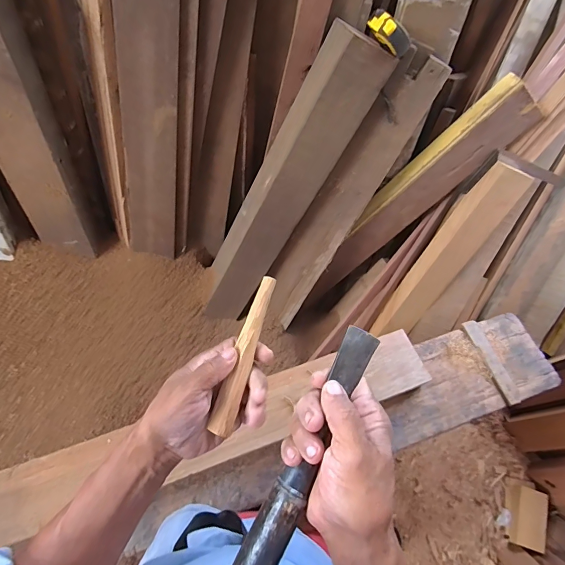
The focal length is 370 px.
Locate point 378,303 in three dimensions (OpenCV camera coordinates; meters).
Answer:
(0.293, 0.065, 1.150)

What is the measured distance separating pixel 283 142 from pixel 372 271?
0.548 m

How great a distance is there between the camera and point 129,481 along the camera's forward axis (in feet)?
1.166

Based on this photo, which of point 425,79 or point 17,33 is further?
point 425,79

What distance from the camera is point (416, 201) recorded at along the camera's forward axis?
0.963 metres

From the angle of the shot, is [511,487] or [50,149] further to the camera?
[511,487]

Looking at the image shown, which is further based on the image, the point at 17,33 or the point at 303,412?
the point at 17,33

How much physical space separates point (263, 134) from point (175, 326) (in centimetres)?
54.5

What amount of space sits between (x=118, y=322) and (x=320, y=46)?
2.571 ft

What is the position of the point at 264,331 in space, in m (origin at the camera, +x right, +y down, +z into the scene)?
(-0.054, 0.148, 1.137)

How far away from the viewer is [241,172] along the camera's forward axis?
89.8 cm

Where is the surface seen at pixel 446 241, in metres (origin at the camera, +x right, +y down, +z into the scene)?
(0.439, -0.110, 1.005)

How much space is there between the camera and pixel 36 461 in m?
0.663

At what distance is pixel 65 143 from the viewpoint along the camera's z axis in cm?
77.1

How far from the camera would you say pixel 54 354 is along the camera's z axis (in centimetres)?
95.6

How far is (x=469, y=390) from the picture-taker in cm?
80.4

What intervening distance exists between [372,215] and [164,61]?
59.2cm

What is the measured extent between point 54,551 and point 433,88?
0.900 meters

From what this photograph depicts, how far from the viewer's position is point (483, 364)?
0.824 m

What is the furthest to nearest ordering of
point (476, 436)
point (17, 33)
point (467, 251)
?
1. point (476, 436)
2. point (467, 251)
3. point (17, 33)

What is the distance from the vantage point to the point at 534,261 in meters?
1.089

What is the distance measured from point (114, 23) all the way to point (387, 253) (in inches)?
34.05

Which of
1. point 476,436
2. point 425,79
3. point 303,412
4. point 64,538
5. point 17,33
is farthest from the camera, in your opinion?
point 476,436
